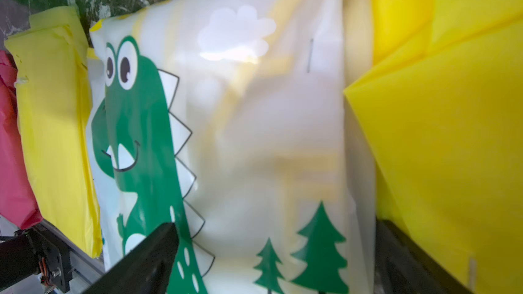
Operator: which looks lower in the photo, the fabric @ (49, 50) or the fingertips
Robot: In the photo, the fingertips appear lower than the fabric @ (49, 50).
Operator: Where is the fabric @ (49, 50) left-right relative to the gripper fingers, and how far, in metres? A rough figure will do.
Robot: The left-right offset of the fabric @ (49, 50) with respect to the end effector is 0.23 metres to the left.
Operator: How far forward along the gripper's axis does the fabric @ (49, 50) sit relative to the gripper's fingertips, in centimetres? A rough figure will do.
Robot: Looking down the gripper's axis, the fingertips are behind the fabric @ (49, 50) by 16 centimetres.
